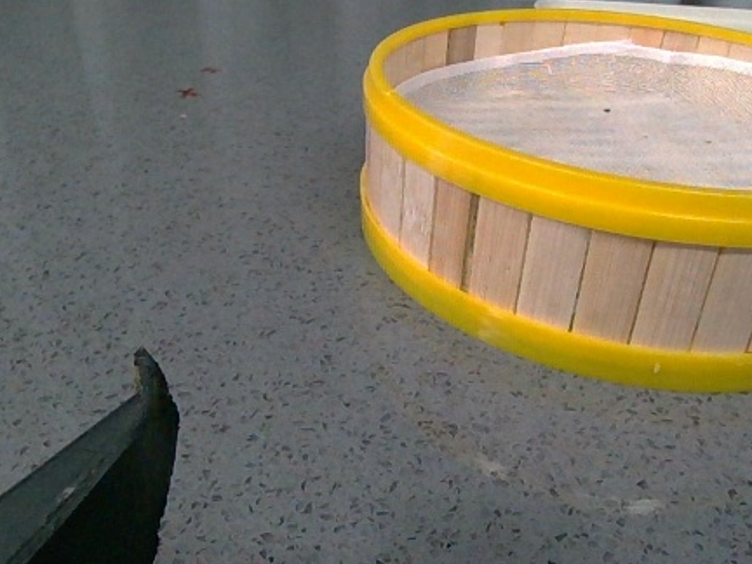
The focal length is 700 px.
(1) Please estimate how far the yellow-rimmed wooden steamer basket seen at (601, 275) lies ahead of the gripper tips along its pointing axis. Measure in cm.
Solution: Measured along the approach axis, the fingertips are short of the yellow-rimmed wooden steamer basket seen at (601, 275) by 9.5 cm.
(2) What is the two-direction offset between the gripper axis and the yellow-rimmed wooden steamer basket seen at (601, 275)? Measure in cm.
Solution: In the end effector's frame, pointing the fingers straight at the yellow-rimmed wooden steamer basket seen at (601, 275) calls for a shift of 5.0 cm right and 3.5 cm down.
